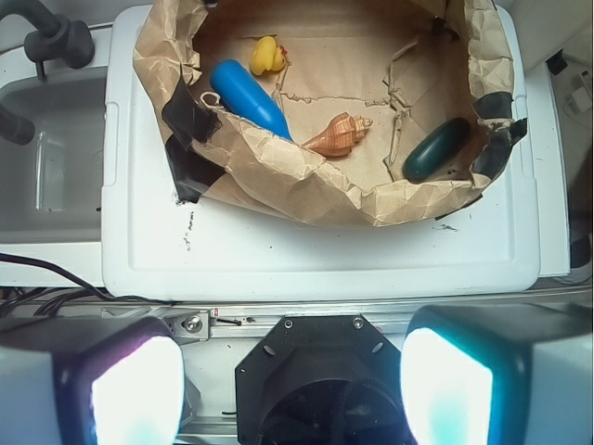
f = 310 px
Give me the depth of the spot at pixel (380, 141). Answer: 28 cm
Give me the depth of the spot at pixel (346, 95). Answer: 28 cm
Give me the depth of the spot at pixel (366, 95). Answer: 28 cm
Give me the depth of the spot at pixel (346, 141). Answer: 27 cm
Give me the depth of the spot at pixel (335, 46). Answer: 29 cm
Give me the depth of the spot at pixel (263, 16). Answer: 29 cm
